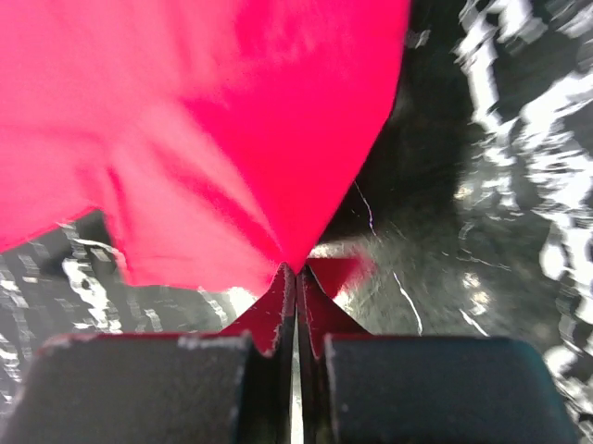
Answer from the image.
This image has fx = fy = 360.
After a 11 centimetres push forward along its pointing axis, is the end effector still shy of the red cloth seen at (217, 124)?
No

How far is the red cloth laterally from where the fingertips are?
Left: 4.1 centimetres

